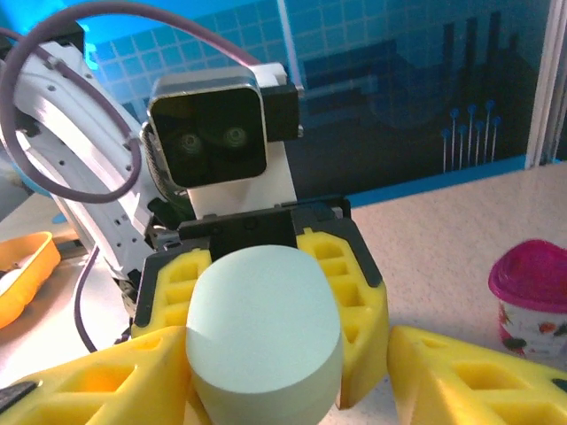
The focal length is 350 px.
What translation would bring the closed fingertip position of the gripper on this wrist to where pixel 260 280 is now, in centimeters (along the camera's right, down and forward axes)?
(-0.8, -1.7, 0.2)

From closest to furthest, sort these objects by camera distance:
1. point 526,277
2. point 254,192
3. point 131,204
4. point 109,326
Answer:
1. point 254,192
2. point 131,204
3. point 526,277
4. point 109,326

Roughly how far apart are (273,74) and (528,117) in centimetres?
79.9

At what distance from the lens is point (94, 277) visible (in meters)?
0.71

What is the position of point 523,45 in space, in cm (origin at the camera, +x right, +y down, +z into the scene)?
(46.0, -32.9, 66.2)

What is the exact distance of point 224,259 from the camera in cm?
10.3

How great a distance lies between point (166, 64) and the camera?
2.063 ft

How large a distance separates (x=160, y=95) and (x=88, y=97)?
22.0 cm

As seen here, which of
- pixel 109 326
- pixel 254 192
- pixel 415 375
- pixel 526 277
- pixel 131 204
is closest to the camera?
pixel 415 375

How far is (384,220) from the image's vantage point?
0.67 meters

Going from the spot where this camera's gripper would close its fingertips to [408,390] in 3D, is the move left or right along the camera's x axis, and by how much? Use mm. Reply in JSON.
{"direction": "right", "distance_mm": 27}

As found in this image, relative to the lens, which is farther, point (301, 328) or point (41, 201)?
point (41, 201)

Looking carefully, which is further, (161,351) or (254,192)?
(254,192)

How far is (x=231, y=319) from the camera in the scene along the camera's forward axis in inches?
3.39

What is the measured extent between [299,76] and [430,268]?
415mm

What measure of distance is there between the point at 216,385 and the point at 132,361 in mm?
18

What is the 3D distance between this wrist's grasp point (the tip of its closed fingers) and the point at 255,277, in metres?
0.02

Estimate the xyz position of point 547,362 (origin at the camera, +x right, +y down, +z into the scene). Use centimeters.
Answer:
(29.2, 16.3, 38.2)

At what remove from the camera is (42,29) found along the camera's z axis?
171 millimetres

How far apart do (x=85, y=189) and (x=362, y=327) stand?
355 mm

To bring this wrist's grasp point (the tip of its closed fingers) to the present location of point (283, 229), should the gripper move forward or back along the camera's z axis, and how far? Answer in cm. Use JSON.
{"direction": "forward", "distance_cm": 6.9}

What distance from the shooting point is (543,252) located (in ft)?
1.22

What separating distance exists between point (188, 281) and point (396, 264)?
0.49 metres

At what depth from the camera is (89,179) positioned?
0.37 m

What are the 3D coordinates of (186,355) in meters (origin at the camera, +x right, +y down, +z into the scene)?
(-0.024, 0.035, 0.086)

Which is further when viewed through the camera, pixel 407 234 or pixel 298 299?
pixel 407 234

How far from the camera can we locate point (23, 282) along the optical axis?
2.147 feet
